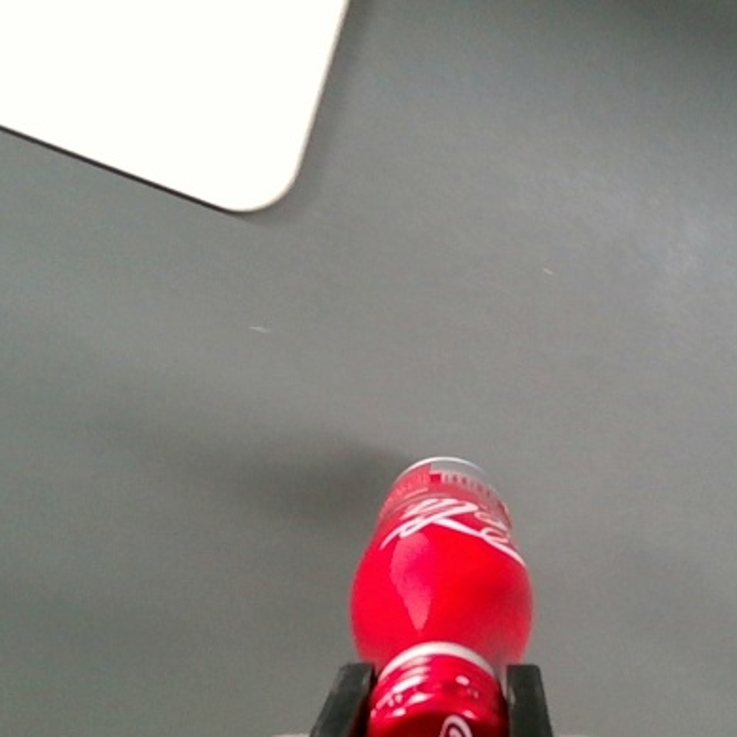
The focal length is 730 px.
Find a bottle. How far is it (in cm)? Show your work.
Location: (441, 590)
Edge pixels: (356, 642), (526, 642)
Size in the image = 526 - 356 = 170 px
Actual size ≈ 4.2 cm
Depth = focal length · actual size / size in the image = 730 · 4.2 / 170 = 18.0 cm
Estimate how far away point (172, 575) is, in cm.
44.4
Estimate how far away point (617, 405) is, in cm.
42.7
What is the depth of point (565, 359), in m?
0.423
